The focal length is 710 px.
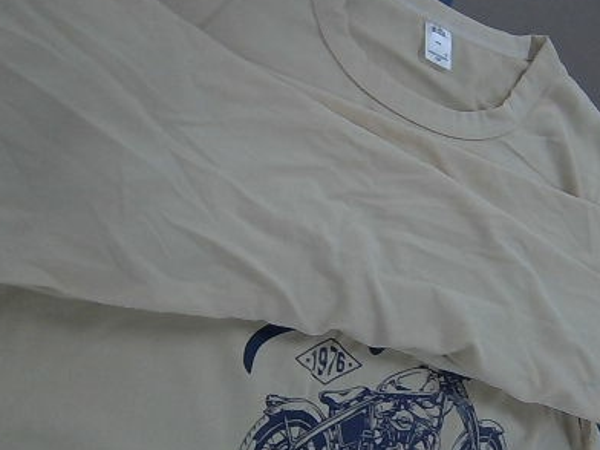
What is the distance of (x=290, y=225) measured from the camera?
34.1 centimetres

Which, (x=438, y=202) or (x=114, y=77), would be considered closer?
(x=114, y=77)

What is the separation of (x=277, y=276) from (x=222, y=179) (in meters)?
0.051

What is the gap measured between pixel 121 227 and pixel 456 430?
8.44 inches

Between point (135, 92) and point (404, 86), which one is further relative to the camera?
point (404, 86)

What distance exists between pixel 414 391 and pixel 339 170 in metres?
0.126

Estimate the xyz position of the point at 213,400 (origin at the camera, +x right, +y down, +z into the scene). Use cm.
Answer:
(-3.8, 7.7, 31.9)

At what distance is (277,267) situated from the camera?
332 millimetres

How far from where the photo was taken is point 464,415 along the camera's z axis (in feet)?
1.290

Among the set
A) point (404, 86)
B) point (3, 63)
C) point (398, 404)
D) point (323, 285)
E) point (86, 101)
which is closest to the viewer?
point (3, 63)

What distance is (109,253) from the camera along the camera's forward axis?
295 mm

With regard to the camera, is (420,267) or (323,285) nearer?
(323,285)

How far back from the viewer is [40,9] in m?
0.297

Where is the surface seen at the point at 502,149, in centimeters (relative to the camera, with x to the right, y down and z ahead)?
(12.6, -4.7, 43.4)

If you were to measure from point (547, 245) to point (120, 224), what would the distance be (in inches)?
10.46

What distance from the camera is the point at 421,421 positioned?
379mm

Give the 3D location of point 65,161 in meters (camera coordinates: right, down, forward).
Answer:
(-0.093, -0.025, 0.294)

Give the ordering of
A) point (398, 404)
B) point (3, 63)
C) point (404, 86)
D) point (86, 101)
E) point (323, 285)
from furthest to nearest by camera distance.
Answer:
1. point (404, 86)
2. point (398, 404)
3. point (323, 285)
4. point (86, 101)
5. point (3, 63)

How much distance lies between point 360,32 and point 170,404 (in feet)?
0.710

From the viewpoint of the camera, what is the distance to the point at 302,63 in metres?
0.367

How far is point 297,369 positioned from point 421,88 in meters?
0.176

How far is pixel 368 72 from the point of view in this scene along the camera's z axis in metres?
0.387

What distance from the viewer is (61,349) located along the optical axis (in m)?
0.289
